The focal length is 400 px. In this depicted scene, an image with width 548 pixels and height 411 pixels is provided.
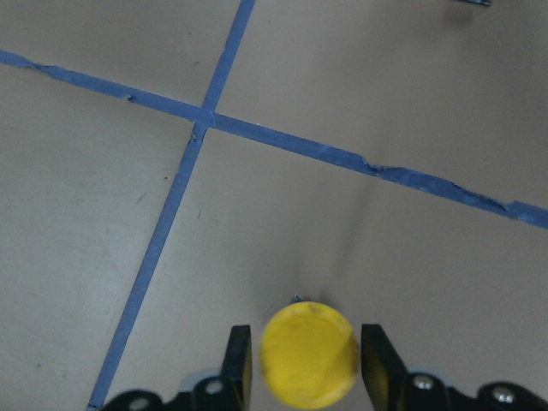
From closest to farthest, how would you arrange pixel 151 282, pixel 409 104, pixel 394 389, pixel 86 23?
pixel 394 389
pixel 409 104
pixel 151 282
pixel 86 23

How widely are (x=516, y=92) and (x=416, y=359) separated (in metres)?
0.155

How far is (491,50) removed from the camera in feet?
0.734

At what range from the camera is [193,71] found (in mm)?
266

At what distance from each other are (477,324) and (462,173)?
8.1 cm

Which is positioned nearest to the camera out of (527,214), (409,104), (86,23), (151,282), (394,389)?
(394,389)

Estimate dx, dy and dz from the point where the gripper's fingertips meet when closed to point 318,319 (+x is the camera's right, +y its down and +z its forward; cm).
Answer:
(0.6, -1.1, 0.3)

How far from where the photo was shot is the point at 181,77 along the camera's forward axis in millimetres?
268

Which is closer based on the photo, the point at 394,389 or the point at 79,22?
the point at 394,389

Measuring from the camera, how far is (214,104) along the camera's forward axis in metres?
0.259

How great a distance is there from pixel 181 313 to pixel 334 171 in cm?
12.8

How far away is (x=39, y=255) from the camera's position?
0.276 m

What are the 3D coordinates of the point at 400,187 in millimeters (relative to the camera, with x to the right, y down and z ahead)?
(70, -10, 226)

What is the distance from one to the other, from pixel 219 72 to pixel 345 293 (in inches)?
6.34

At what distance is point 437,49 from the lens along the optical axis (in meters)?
0.231

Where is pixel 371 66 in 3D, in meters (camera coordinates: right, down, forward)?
(0.057, -0.083, 0.239)

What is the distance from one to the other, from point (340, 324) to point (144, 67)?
0.714 feet

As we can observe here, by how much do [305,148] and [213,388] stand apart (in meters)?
0.160

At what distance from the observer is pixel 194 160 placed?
0.845ft

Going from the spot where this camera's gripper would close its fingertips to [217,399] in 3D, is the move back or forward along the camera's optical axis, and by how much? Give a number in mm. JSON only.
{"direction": "back", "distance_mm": 54}

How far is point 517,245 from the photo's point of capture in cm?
20.8

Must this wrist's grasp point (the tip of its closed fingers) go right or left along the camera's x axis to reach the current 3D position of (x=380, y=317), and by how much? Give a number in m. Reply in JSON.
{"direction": "right", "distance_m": 0.046}

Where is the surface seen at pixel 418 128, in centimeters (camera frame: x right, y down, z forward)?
(8.1, -4.4, 22.7)

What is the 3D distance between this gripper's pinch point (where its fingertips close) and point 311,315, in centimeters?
1.3

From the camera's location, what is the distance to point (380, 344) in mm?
138

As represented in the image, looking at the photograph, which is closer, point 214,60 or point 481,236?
point 481,236

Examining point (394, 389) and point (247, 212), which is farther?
point (247, 212)
